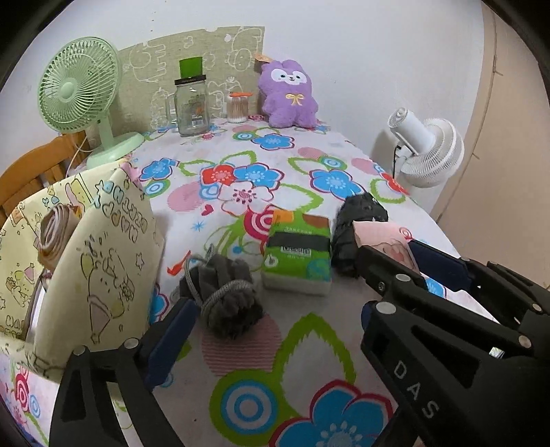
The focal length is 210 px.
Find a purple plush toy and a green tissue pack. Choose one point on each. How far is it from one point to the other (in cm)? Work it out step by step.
Purple plush toy: at (289, 94), depth: about 41.0 cm
Green tissue pack: at (297, 256), depth: about 16.1 cm
Gap in the image plane: about 35.5 cm
Depth gap = 41.0 - 16.1 = 24.9 cm
Distance = sqrt(gap in the image plane^2 + depth gap^2) = sqrt(35.5^2 + 24.9^2) = 43.4 cm
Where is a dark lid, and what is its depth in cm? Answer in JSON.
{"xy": [190, 79], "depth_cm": 31.9}
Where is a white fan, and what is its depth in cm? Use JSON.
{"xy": [430, 151], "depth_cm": 51.3}
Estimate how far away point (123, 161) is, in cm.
12.1
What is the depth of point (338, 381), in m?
0.120
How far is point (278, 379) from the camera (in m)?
0.121
